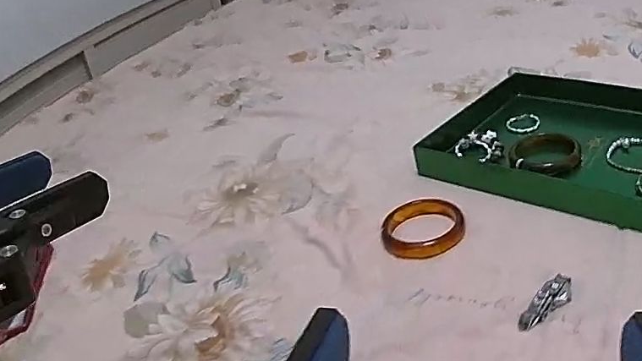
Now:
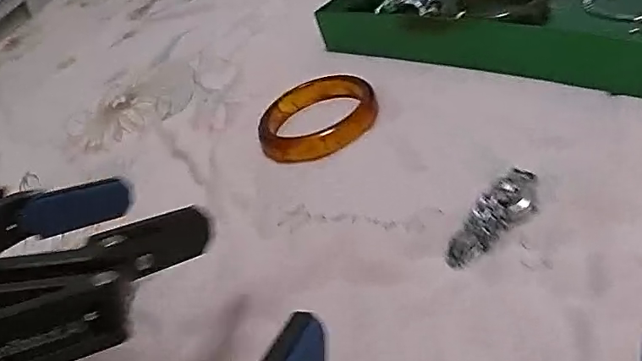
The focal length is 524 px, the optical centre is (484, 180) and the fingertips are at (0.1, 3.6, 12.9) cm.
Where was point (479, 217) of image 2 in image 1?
[538, 303]
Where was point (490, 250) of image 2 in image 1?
[543, 322]
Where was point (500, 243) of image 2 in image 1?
[549, 318]
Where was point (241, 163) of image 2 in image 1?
[370, 256]
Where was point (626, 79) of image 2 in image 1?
[630, 220]
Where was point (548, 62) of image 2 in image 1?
[580, 205]
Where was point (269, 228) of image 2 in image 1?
[399, 303]
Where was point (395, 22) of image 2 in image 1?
[472, 162]
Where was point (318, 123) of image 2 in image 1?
[426, 235]
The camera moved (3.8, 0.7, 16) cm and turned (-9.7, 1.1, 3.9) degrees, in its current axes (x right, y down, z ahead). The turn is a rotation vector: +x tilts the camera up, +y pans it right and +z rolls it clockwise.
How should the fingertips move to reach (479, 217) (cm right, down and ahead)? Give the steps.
Same point in image 1: (538, 303)
Lens distortion: small
With the camera's turn undone = (538, 303) rotated by (9.7, -1.1, -3.9) degrees = (532, 209)
Disparity in x = 532 − 479 = 53 px
Pixels from centre = 532 − 484 = 48 px
Depth = (focal length × move right − pixels from centre × move ahead) ÷ disparity = (524 × 3.8 − 48 × 16) ÷ 53 = (1991.2 − 768) ÷ 53 = 1223.2 ÷ 53 = 23.1 cm
Right of the camera = (x − centre x) × depth ÷ focal length = (479 − 484) × 23.1 ÷ 524 = -0.2 cm
Down from the camera = (y − centre y) × depth ÷ focal length = (217 − 180) × 23.1 ÷ 524 = 1.6 cm
Offset = (right, down, depth) − fingertips = (-0.2, 1.6, 23.1) − (0.1, 3.6, 12.9) = (-0.3, -2.0, 10.2) cm
Between the fingers? no
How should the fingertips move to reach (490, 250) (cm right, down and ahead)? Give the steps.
Same point in image 1: (543, 322)
Lens distortion: too large to triangulate
Estimated depth ≈ 21.6 cm
Right of the camera = (x − centre x) × depth ÷ focal length = (490 − 484) × 21.6 ÷ 524 = 0.2 cm
Down from the camera = (y − centre y) × depth ÷ focal length = (250 − 180) × 21.6 ÷ 524 = 2.9 cm
Offset = (right, down, depth) − fingertips = (0.2, 2.9, 21.6) − (0.1, 3.6, 12.9) = (0.1, -0.7, 8.7) cm
Between the fingers? no
